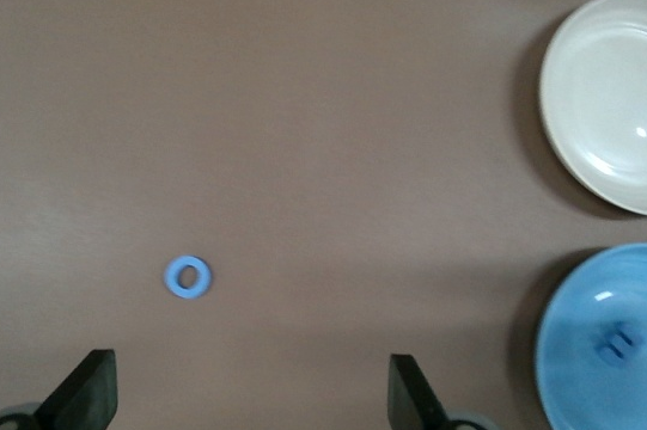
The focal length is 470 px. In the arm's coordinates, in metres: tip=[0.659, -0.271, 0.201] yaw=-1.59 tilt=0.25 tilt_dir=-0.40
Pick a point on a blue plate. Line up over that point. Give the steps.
Blue plate: at (598, 342)
Spot straight below the gripper: (246, 317)
Gap right in the image ≈ 0.298 m
Gap up in the image ≈ -0.030 m
Image right, in the arm's axes = (cos(yaw), sin(yaw)) = (cos(-1.59), sin(-1.59)) = (-0.019, -1.000)
Image up, in the arm's axes = (-sin(yaw), cos(yaw)) = (1.000, -0.019)
Move = gap right × image right + gap up × image up = 0.298 × (-0.019, -1.000) + (-0.030) × (1.000, -0.019) = (-0.036, -0.297) m
Goal = tip + move = (0.659, -0.271) + (-0.036, -0.297) = (0.623, -0.568) m
Distance to move = √((-0.036)² + (-0.297)²) = 0.299 m
Already lined up (within 0.02 m)? 0.299 ≥ 0.02, so no
